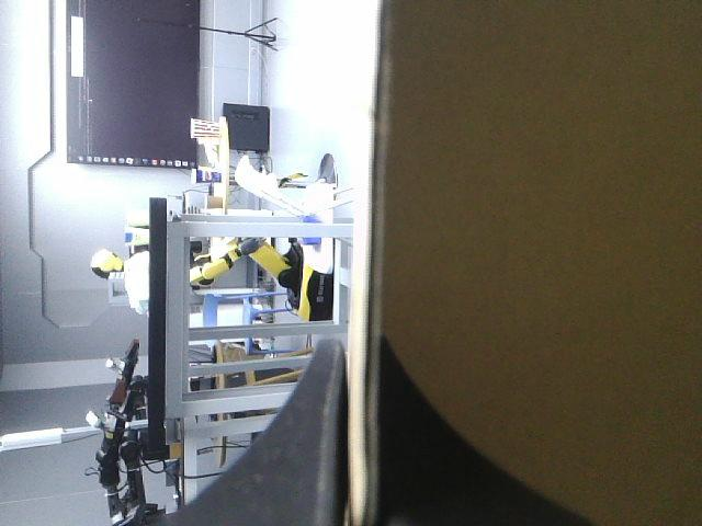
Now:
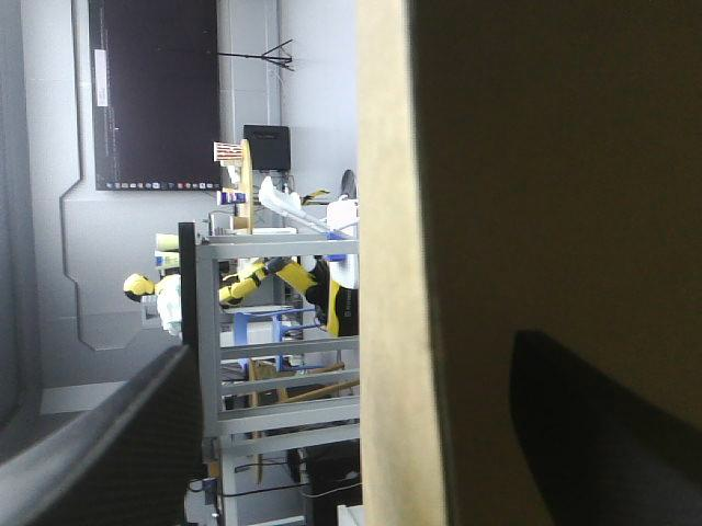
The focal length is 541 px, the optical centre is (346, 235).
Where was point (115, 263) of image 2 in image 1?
[84, 239]
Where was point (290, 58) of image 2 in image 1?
[273, 37]
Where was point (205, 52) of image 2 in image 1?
[187, 25]
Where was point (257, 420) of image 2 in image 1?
[222, 402]
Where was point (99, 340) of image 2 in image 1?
[63, 316]
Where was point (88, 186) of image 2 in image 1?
[58, 159]
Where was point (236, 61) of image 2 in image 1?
[218, 37]
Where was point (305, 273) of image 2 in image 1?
[279, 256]
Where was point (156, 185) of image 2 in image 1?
[129, 161]
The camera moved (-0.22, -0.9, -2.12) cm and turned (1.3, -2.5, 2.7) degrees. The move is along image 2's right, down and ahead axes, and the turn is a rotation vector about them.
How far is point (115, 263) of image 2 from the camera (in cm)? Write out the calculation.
Same point in image 1: (84, 239)
Lens distortion: small
With the camera's turn undone = (84, 239) rotated by (-1.3, 2.5, -2.7) degrees = (113, 263)
Disparity in x = 113 − 115 = -2 px, too small to triangulate
Depth by eye ≈ 514.4 cm
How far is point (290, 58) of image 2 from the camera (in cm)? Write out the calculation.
Same point in image 1: (273, 37)
Lens distortion: small
With the camera's turn undone = (273, 37) rotated by (-1.3, 2.5, -2.7) degrees = (289, 55)
Disparity in y = 55 − 58 = -3 px, too small to triangulate
Depth by eye ≈ 532.3 cm
